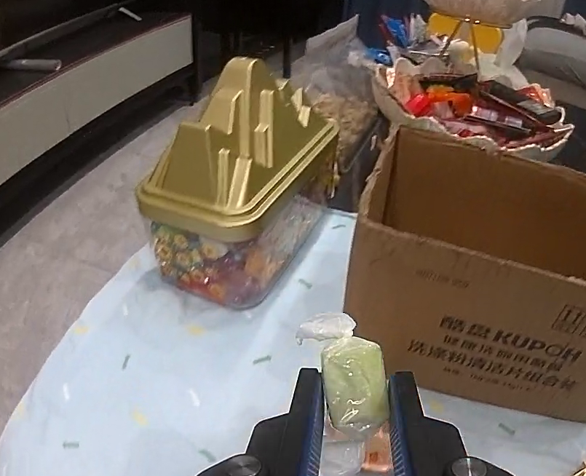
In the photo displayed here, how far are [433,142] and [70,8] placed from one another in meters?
1.566

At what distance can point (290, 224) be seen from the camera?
419 mm

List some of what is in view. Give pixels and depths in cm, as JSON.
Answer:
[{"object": "gold lid", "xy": [237, 191], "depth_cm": 34.8}, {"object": "open cardboard box", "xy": [507, 315], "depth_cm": 25.6}, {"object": "worktop", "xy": [186, 359], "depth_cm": 35.9}]

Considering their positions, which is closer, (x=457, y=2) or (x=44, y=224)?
(x=457, y=2)

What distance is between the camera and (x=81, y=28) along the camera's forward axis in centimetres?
142.3

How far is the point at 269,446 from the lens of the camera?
0.087m

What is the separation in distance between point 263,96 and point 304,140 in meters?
0.067

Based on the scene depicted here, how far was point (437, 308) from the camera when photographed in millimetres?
273

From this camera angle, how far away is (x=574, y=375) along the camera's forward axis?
26.5cm

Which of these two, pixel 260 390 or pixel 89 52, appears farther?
pixel 89 52

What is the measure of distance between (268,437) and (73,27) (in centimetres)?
172.9

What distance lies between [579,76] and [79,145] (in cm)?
189.5

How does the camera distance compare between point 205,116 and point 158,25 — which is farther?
point 158,25

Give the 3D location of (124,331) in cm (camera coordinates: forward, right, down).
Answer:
(37.8, -15.4, 8.1)

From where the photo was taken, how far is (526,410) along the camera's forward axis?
31.0 cm

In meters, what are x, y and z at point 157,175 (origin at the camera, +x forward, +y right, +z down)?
(0.373, -0.118, -0.054)

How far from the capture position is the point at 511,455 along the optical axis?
11.18 inches

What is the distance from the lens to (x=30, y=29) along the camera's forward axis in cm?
122.2
